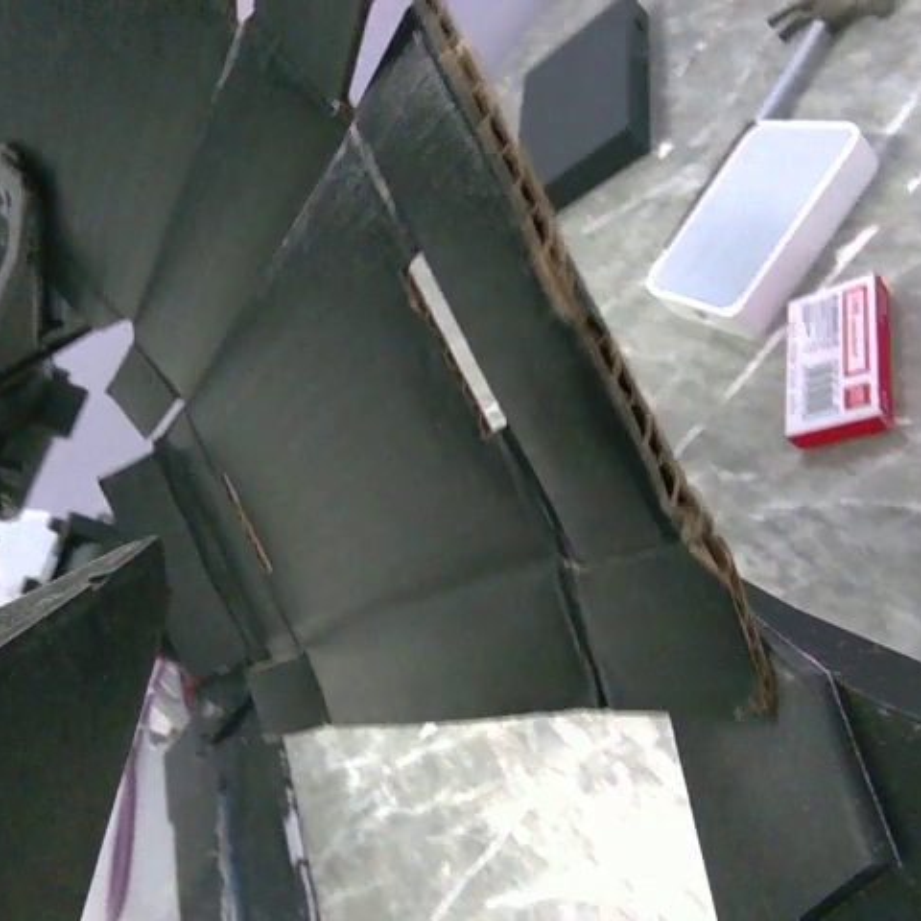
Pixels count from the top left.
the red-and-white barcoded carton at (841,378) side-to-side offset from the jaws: right 163 mm
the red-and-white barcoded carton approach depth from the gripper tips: 154 mm
